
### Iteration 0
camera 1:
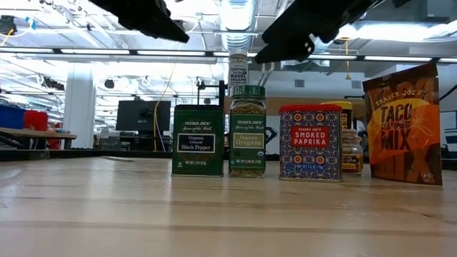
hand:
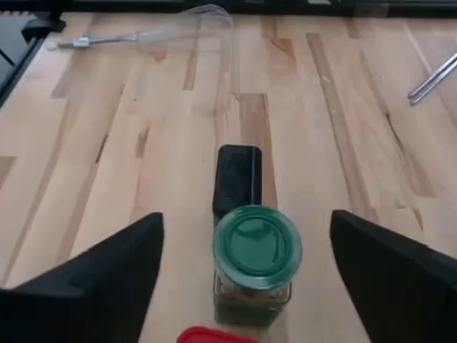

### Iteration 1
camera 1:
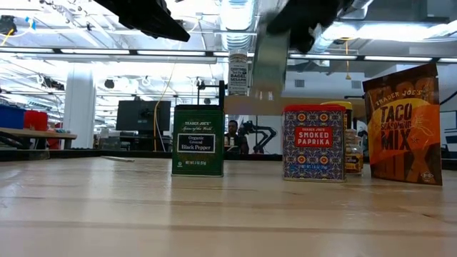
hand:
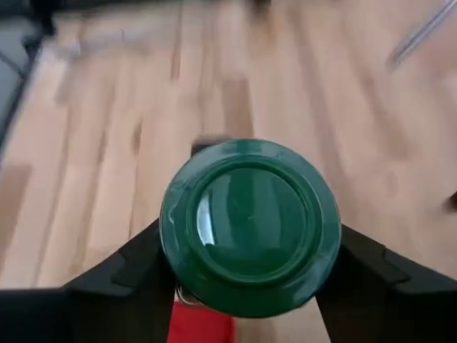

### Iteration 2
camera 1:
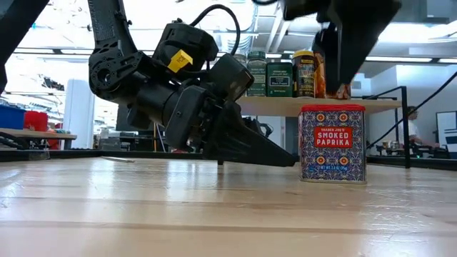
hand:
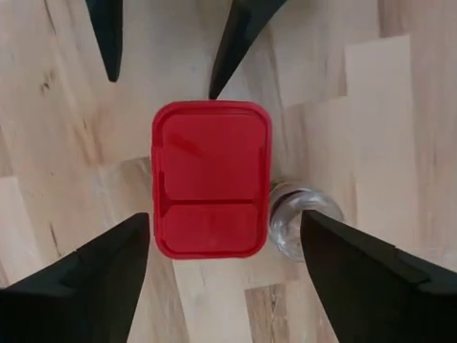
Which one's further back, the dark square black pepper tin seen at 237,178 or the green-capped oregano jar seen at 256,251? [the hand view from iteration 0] The dark square black pepper tin.
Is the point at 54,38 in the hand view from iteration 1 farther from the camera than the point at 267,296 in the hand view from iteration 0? Yes.
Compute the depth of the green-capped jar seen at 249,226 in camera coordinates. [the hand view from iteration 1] 76 mm.
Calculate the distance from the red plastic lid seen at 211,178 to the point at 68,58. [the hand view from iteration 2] 130 mm.
